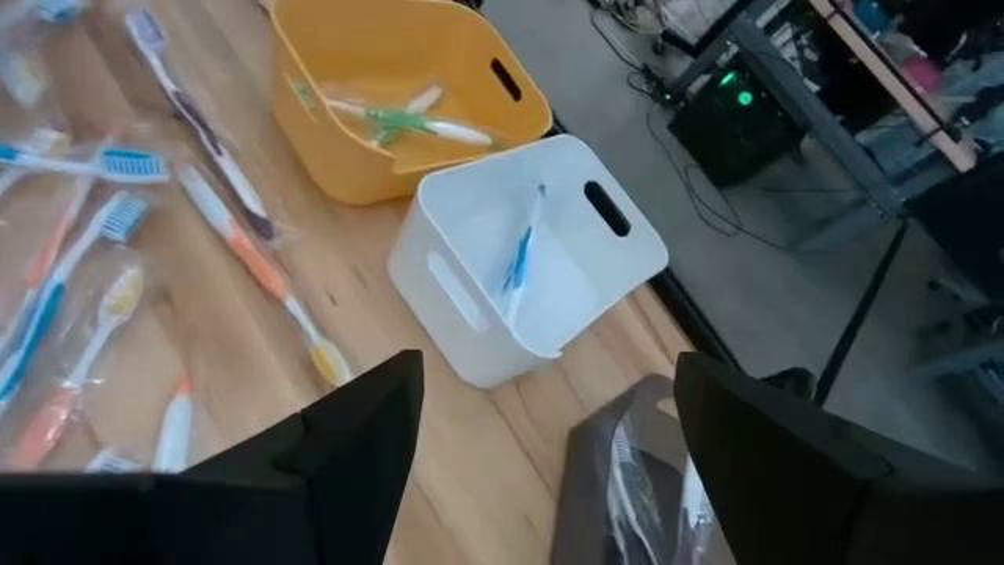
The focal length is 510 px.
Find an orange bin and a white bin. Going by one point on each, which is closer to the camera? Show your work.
Orange bin: pixel (381, 47), depth ≈ 42.5 cm
White bin: pixel (590, 264), depth ≈ 47.3 cm
Depths: 42.5 < 47.3
Closer: orange bin
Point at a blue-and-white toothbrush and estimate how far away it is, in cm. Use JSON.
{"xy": [116, 220], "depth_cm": 27.6}
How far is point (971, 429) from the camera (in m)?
2.951
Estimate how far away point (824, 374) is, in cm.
240.4
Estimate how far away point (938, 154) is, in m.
2.389
